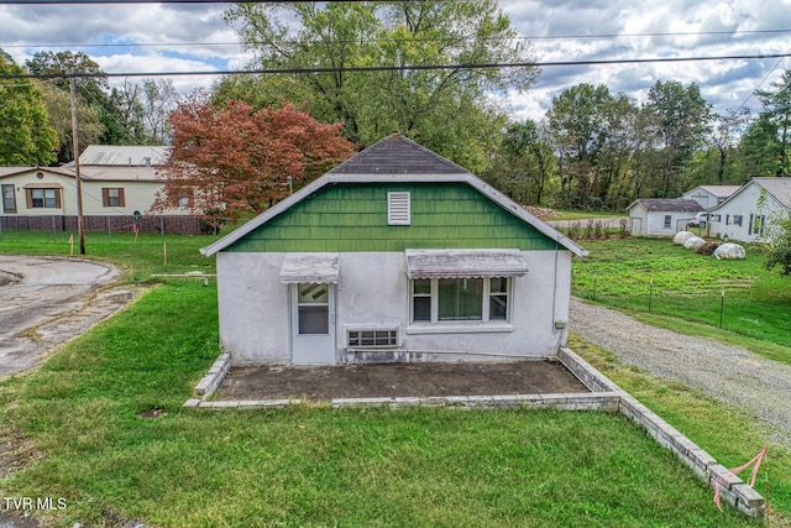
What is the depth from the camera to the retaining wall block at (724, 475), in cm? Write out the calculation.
Opposite edges: (712, 464), (742, 484)
Real size across the line of sight ≈ 40.6 cm
Apparent size = sqrt((742 - 712)^2 + (484 - 464)^2) = 36 px
Focal length ≈ 500 px
Distance = focal length * real size / apparent size = 500 * 40.6 / 36 = 563.9 cm
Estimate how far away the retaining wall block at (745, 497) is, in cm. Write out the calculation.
Opposite edges: (732, 486), (762, 508)
Real size across the line of sight ≈ 39.1 cm
Apparent size = sqrt((762 - 732)^2 + (508 - 486)^2) = 37 px
Distance = focal length * real size / apparent size = 500 * 39.1 / 37 = 528.4 cm
